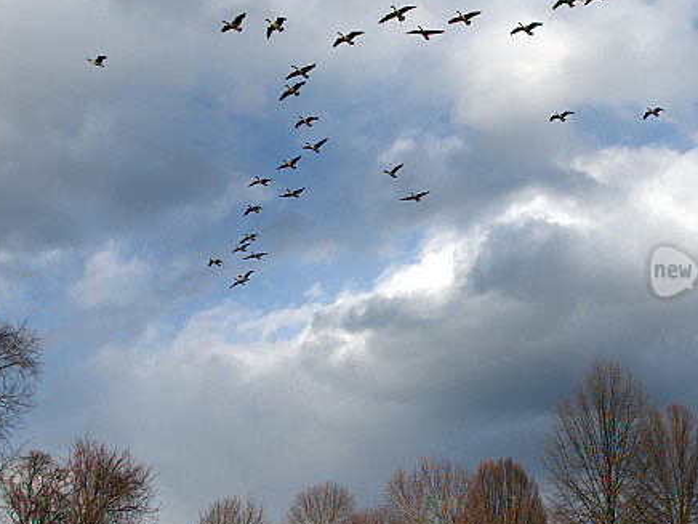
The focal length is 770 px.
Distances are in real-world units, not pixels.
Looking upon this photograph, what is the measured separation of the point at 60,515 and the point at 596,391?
26.5m

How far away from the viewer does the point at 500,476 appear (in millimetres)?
50936

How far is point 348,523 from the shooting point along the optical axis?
48.7 meters

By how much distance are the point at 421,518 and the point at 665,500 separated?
39.3ft

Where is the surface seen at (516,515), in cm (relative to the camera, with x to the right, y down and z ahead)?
(1015, 1534, 4620)

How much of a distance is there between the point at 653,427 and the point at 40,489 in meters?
28.8

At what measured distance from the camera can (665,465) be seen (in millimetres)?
37707

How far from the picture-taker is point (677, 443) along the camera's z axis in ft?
125

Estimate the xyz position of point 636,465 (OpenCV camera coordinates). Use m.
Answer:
(14.25, 10.10, 37.71)

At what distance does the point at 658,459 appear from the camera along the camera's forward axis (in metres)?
38.0

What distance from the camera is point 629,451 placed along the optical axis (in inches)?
1500

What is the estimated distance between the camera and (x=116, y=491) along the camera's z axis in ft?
98.0

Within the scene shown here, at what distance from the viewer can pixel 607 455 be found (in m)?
38.2

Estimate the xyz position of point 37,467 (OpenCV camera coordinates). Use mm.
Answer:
(-11589, 7664, 28867)

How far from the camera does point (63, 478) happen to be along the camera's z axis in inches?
1149
